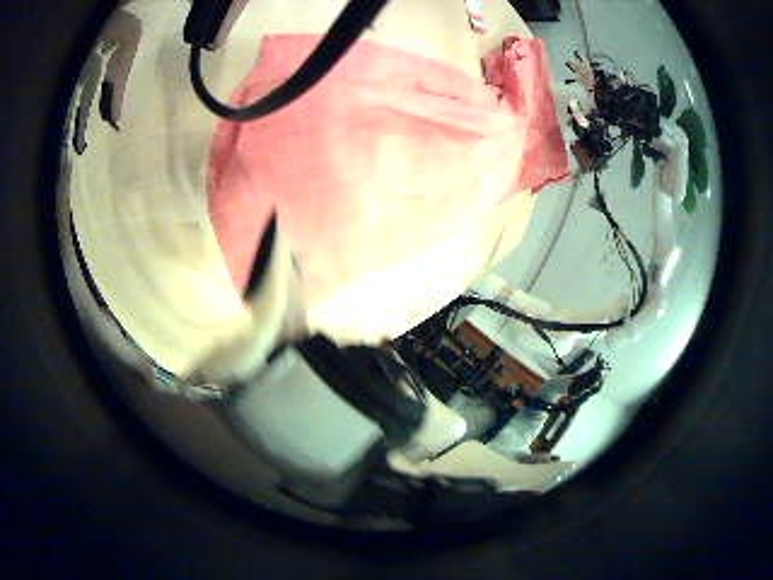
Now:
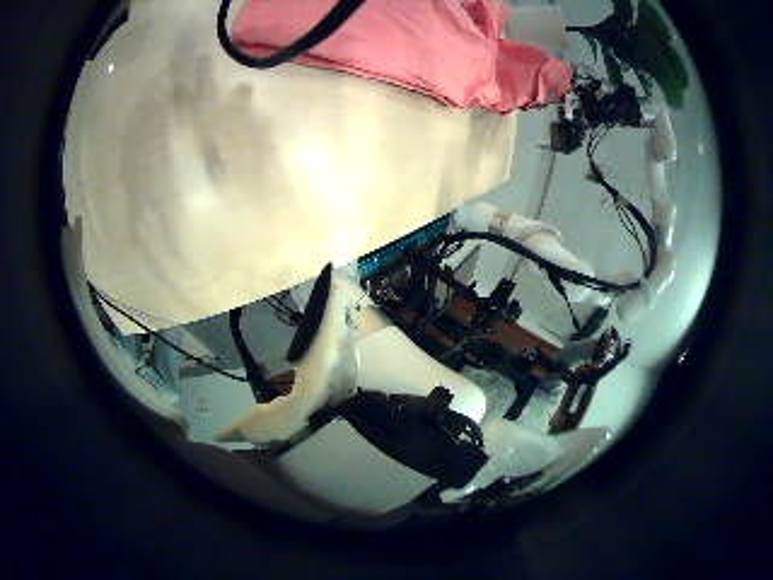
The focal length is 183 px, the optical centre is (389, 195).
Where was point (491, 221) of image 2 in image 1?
[499, 293]
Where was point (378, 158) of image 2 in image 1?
[423, 286]
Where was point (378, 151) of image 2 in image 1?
[424, 282]
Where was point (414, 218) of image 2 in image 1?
[439, 305]
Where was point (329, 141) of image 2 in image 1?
[395, 291]
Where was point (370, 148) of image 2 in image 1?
[420, 283]
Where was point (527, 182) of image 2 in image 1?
[539, 231]
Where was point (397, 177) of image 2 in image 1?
[433, 290]
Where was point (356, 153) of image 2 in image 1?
[410, 290]
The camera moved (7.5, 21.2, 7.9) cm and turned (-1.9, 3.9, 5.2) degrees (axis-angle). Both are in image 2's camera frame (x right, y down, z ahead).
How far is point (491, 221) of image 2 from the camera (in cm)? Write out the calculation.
Match in image 1: (499, 293)
Lens distortion: too large to triangulate
Depth by eye ≈ 45.9 cm
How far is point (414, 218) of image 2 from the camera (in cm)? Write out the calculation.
Match in image 1: (439, 305)
Lens distortion: too large to triangulate
Depth by eye ≈ 35.8 cm
